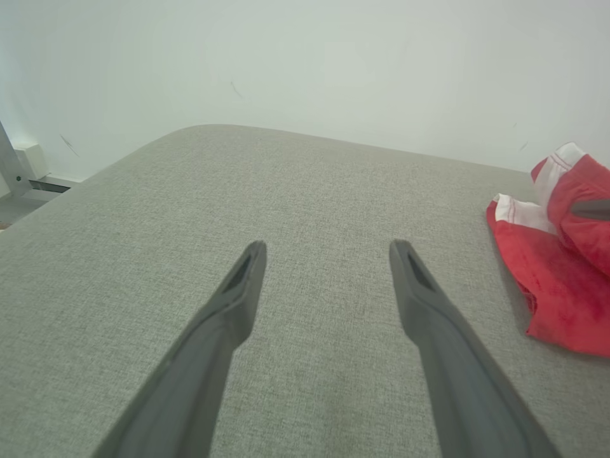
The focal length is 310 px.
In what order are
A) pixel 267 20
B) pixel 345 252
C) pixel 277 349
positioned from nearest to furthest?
pixel 277 349 → pixel 345 252 → pixel 267 20

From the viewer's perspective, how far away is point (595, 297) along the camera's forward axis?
7.66 inches

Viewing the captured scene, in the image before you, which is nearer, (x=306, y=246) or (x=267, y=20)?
(x=306, y=246)

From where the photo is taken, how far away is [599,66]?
1.585 feet

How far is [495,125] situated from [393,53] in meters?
0.239

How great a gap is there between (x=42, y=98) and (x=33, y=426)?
89.1cm

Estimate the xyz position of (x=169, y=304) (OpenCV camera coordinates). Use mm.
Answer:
(-91, 51, 210)

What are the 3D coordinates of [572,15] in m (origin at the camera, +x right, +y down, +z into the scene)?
(0.435, -0.351, 0.461)

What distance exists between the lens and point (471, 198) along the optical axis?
0.329 meters

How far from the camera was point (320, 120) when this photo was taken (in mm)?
642

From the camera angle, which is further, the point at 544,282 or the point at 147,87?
the point at 147,87

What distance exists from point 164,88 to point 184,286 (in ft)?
2.009

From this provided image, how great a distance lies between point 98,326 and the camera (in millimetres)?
196

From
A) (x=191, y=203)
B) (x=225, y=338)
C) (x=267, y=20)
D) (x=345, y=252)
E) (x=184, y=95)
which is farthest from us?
(x=184, y=95)

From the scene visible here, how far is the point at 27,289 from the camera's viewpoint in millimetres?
218

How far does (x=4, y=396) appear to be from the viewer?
160mm

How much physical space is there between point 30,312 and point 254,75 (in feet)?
1.843

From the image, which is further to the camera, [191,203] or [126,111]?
[126,111]

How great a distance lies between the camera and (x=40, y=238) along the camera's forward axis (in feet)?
0.869

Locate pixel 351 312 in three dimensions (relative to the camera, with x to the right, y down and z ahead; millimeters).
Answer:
(33, 58, 209)

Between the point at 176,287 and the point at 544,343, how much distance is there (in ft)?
0.844

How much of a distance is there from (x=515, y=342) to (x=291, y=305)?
0.505ft

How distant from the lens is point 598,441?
0.147 meters
